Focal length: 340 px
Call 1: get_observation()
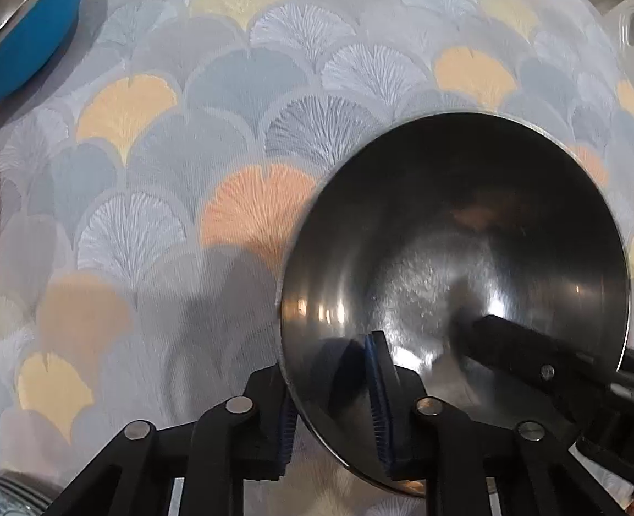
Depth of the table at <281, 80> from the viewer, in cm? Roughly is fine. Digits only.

15

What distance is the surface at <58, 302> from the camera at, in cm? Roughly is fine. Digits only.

13

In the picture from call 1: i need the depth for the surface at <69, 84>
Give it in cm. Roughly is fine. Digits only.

14

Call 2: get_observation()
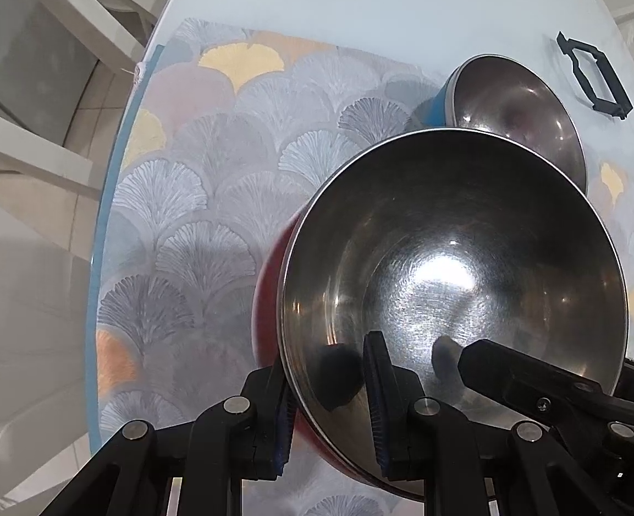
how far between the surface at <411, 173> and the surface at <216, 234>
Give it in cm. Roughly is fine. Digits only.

10

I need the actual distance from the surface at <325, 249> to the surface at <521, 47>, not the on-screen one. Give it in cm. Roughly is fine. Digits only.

33

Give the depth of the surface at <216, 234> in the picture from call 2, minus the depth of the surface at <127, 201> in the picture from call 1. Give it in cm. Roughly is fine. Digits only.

3

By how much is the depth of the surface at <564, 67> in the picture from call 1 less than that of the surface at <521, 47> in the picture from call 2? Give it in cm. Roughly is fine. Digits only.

10

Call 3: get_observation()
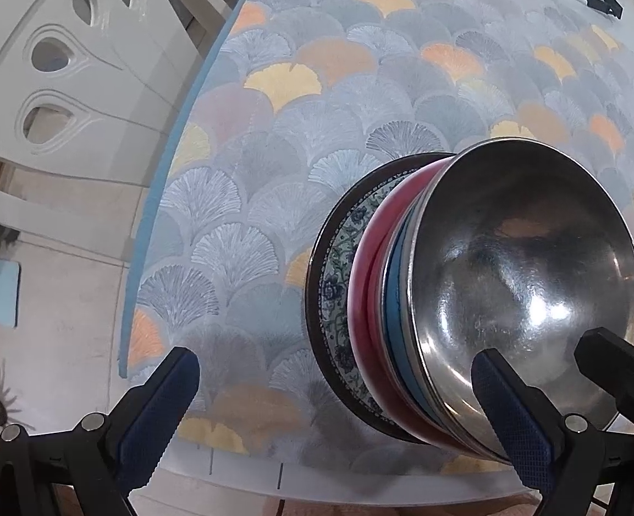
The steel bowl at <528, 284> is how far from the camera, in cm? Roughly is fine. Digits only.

14

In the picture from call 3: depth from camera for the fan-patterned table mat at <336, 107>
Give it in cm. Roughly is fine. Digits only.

22

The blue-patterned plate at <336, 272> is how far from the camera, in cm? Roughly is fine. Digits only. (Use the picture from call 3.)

19

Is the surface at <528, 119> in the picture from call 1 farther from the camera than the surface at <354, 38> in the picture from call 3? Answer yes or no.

no

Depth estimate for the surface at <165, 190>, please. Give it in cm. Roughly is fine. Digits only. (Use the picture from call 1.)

14

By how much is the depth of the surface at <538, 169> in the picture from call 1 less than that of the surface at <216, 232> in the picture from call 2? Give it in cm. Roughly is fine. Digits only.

6

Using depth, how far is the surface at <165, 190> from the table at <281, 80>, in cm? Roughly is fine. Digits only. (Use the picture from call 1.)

8

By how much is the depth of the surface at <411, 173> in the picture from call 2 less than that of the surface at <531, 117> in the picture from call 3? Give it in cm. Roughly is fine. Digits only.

11

